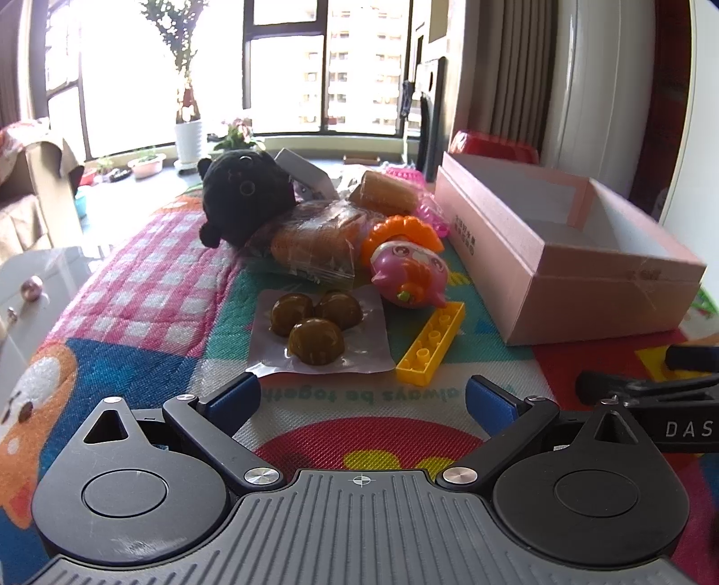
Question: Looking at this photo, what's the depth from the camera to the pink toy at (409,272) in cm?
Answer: About 17.6 centimeters from the camera.

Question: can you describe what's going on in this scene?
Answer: a gripper is facing a colorful patchwork cloth with a mix of small items on it, including a black plush, packaged food, toys and an open pink box. behind that there's a bright room with big windows and some potted plants.

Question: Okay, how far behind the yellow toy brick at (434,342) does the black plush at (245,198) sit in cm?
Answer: My estimate is 3.2 centimeters.

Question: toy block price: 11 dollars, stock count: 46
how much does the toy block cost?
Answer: 11 dollars

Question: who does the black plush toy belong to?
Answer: i can't tell who owns it from a photo.

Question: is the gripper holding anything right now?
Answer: no, it's empty

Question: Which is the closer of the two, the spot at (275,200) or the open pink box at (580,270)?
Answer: The open pink box at (580,270) is the nearer one.

